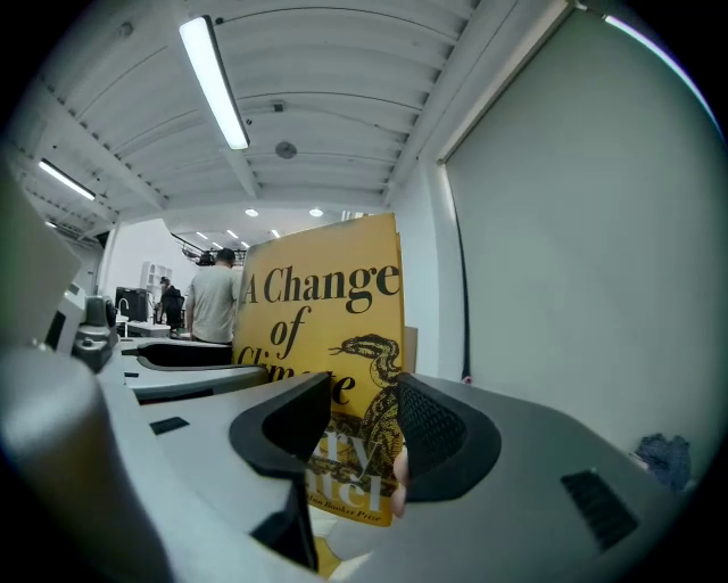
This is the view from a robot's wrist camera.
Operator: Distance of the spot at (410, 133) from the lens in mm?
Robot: 1346
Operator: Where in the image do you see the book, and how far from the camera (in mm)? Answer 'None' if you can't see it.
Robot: (329, 301), 114 mm
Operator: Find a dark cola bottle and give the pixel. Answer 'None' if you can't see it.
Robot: None
